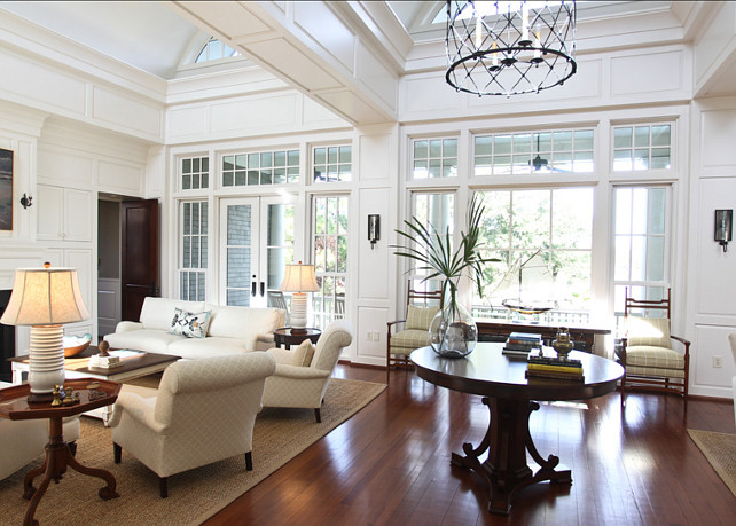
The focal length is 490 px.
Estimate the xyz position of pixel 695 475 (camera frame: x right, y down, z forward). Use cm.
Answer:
(205, 133, 309)

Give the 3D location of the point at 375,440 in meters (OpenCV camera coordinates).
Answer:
(0.05, 1.29, 3.59)

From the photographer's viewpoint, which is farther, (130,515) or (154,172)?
(154,172)

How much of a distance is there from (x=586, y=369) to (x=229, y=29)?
326 cm

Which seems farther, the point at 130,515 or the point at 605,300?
the point at 605,300

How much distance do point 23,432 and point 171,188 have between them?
4.95m

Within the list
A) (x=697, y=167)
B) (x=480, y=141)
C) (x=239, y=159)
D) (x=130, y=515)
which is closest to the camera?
(x=130, y=515)

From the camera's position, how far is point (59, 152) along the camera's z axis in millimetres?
6062

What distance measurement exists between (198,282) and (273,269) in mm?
1238

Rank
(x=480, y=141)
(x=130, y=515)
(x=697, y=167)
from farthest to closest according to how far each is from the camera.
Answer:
(x=480, y=141)
(x=697, y=167)
(x=130, y=515)

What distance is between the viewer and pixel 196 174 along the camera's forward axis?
7164 millimetres

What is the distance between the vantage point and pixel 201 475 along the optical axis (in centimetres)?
297

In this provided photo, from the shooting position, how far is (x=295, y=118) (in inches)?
252

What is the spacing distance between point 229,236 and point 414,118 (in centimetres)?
302

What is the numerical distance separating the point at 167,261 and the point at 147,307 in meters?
1.43

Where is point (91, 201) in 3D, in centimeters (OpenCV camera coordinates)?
(-361, -81, 645)

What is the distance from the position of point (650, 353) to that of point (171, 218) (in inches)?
246

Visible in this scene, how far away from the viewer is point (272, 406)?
3902mm

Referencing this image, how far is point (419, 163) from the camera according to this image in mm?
6039

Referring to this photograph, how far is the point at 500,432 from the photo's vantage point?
2.83 meters

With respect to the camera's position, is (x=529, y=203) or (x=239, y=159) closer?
(x=529, y=203)

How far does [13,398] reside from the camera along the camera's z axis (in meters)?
2.68

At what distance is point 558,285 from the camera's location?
5.43 meters
